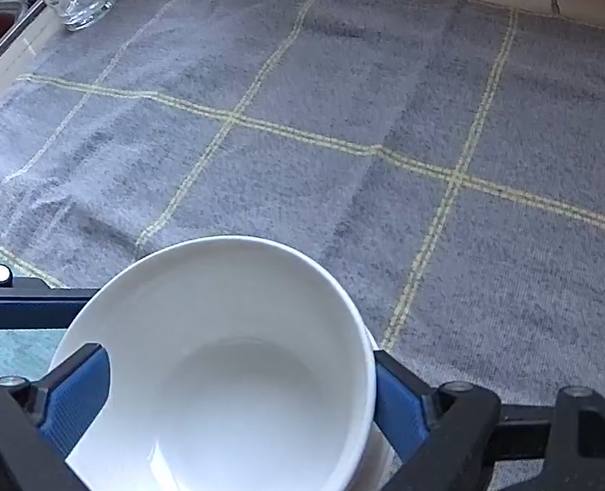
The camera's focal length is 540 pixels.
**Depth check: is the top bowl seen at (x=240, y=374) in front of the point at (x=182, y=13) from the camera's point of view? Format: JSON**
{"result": true}

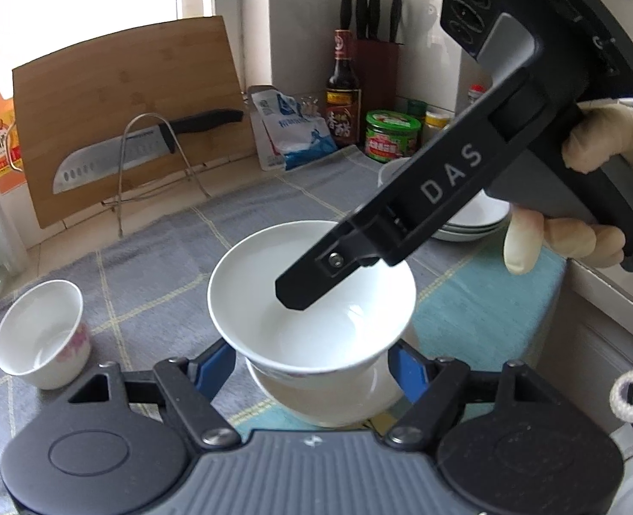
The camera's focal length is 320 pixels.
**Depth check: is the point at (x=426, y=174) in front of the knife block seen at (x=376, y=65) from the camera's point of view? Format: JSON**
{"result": true}

